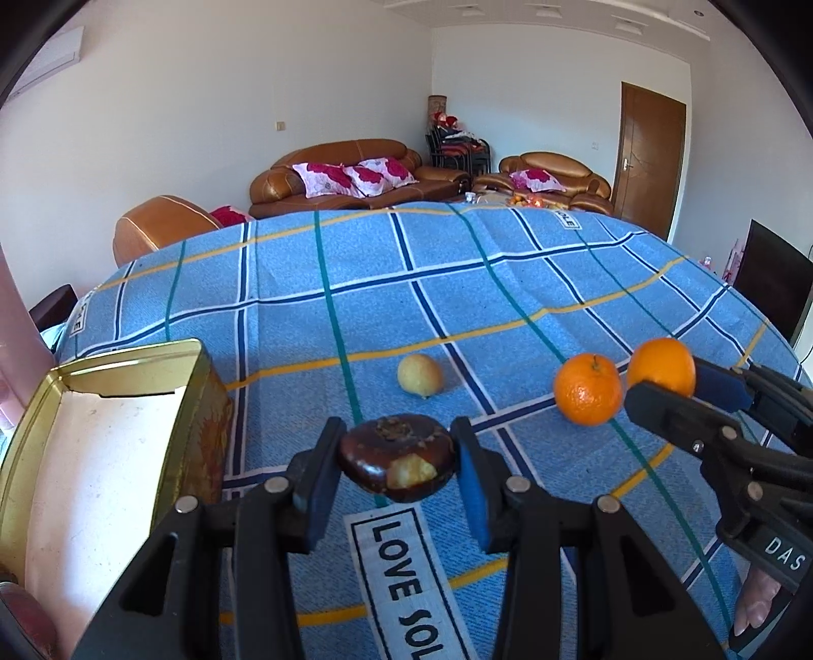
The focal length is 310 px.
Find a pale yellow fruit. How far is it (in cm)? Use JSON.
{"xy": [419, 372], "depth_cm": 18.6}
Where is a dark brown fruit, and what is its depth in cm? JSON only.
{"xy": [399, 457], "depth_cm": 9.0}
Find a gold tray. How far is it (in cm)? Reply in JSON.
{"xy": [162, 367], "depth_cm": 17.1}
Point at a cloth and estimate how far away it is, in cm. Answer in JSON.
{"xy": [498, 292], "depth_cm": 27.6}
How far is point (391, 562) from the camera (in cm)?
11.6
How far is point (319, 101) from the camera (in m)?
2.22
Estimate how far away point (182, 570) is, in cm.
4.1
